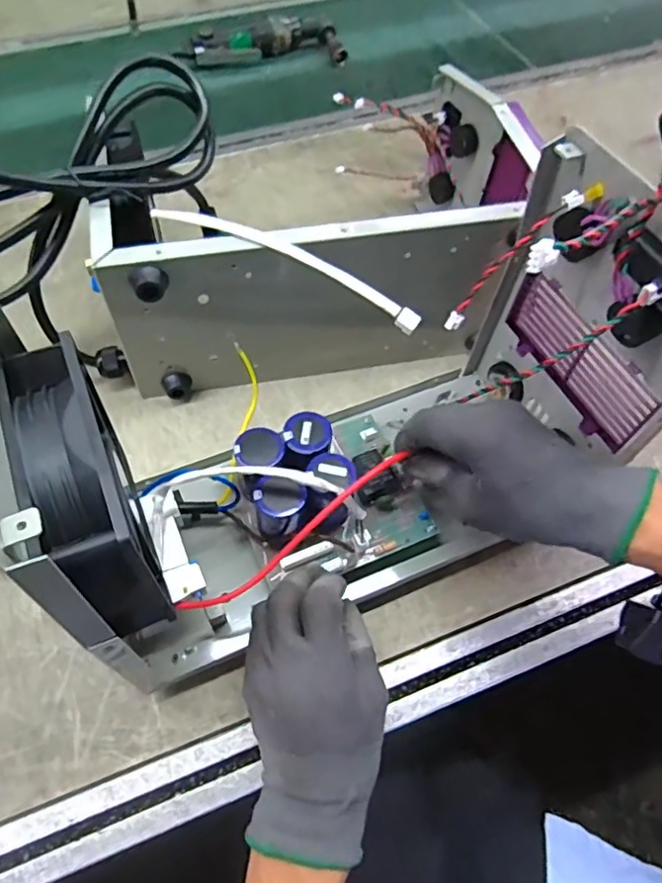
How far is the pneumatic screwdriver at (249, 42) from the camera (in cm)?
79.2
